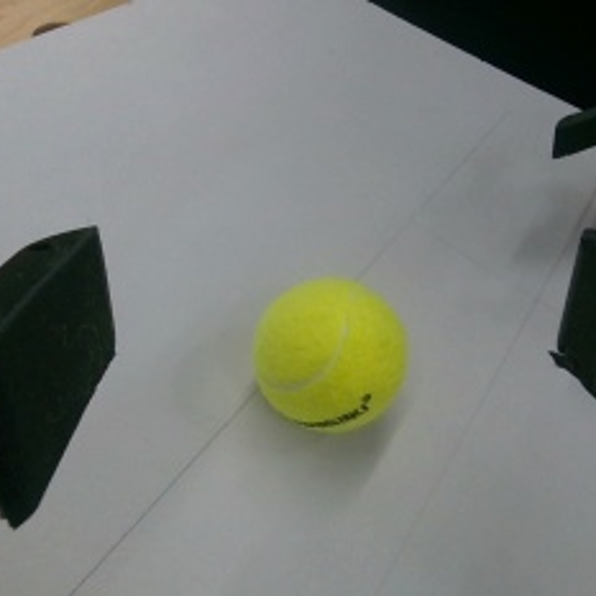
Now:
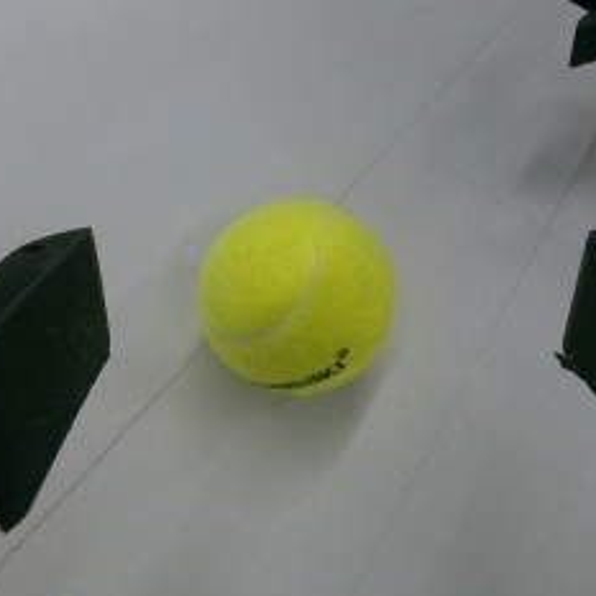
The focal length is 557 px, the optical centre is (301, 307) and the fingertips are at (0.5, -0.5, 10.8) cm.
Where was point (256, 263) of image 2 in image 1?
[300, 328]
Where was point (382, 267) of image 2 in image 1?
[397, 331]
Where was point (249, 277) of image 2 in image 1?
[295, 339]
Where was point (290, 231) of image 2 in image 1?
[325, 303]
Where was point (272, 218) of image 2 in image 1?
[311, 294]
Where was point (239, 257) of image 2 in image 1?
[286, 323]
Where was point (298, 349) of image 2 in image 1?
[332, 394]
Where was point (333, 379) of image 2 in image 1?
[359, 420]
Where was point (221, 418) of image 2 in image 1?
[268, 453]
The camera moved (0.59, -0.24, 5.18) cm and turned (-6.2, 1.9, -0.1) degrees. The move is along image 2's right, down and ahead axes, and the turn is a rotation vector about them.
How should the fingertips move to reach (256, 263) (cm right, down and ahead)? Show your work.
Same point in image 1: (300, 328)
Lens distortion: small
Corrected for the turn = (300, 328) rotated by (6.2, -1.9, 0.1) degrees = (282, 268)
Shift in x = 282 - 256 = 26 px
Pixels from centre = 282 - 301 = -19 px
Depth = (focal length · move right - pixels from centre · move ahead) / shift = (557 · 0.59 - (-19) · 5.18) / 26 = (328.63 - (-98.42)) / 26 = 427.05 / 26 = 16.4 cm
Right of the camera = (x - centre x) · depth / focal length = (256 - 301) · 16.4 / 557 = -1.3 cm
Down from the camera = (y - centre y) · depth / focal length = (263 - 307) · 16.4 / 557 = -1.3 cm
Offset = (right, down, depth) - fingertips = (-1.3, -1.3, 16.4) - (0.5, -0.5, 10.8) = (-1.8, -0.8, 5.6) cm
Between the fingers? no
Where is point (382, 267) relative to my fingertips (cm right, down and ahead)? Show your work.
Same point in image 1: (397, 331)
Lens distortion: small
Corrected for the turn = (397, 331) rotated by (6.2, -1.9, 0.1) degrees = (378, 271)
Shift in x = 378 - 382 = -4 px, too small to triangulate
Depth ≈ 17.8 cm
Right of the camera = (x - centre x) · depth / focal length = (382 - 301) · 17.8 / 557 = 2.6 cm
Down from the camera = (y - centre y) · depth / focal length = (267 - 307) · 17.8 / 557 = -1.3 cm
Offset = (right, down, depth) - fingertips = (2.6, -1.3, 17.8) - (0.5, -0.5, 10.8) = (2.1, -0.8, 7.0) cm
Between the fingers? no
